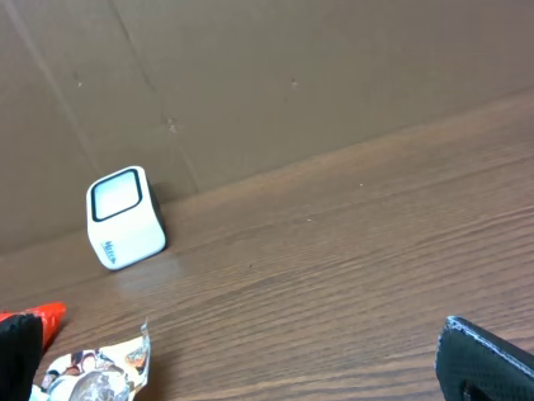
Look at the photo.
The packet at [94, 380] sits 28.6 cm from the gripper's fingertips.
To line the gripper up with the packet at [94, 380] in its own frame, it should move 11.5 cm to the left and 20.6 cm down.
